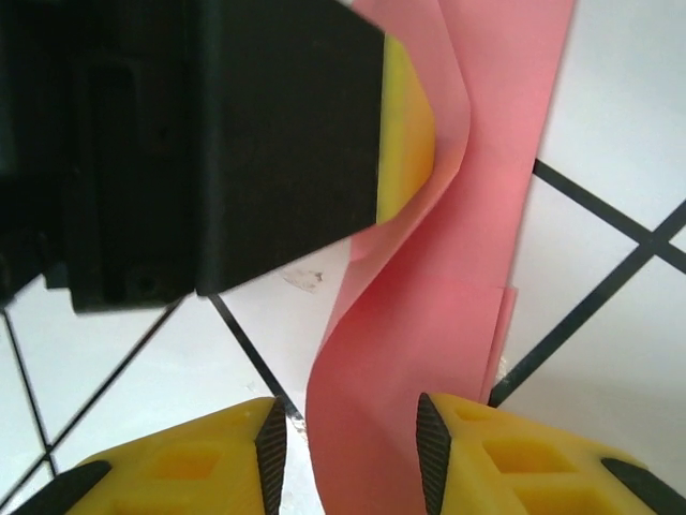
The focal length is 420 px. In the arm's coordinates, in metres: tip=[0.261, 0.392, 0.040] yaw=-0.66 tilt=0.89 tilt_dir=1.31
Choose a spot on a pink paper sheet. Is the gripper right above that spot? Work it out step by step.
Pink paper sheet: at (420, 319)
Where the gripper would land: (391, 416)
Offset right in the picture ≈ 0.010 m
Offset up in the picture ≈ 0.025 m
Picture right, in the arm's axes = (cos(yaw), sin(yaw)) = (cos(-0.66), sin(-0.66)) = (0.790, -0.613)
Picture up, in the arm's axes = (-sin(yaw), cos(yaw)) = (0.613, 0.790)
Move = offset right × picture right + offset up × picture up = 0.010 × (0.790, -0.613) + 0.025 × (0.613, 0.790) = (0.023, 0.014) m
Goal = tip + move = (0.261, 0.392) + (0.023, 0.014) = (0.284, 0.406) m
Distance to move = √(0.023² + 0.014²) = 0.027 m
Lined up (within 0.02 m)? 0.027 ≥ 0.02, so no
